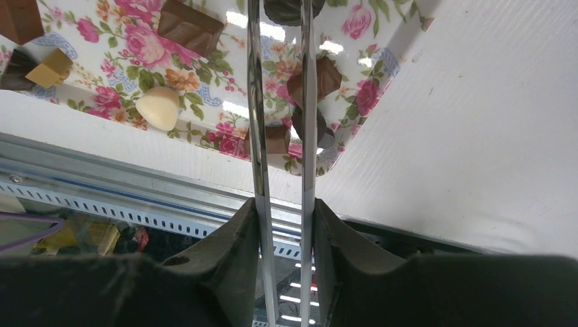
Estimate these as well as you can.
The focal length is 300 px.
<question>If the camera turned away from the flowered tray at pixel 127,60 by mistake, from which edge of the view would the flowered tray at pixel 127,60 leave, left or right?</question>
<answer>Left.</answer>
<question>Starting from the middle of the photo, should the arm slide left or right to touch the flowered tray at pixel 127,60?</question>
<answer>Left.</answer>
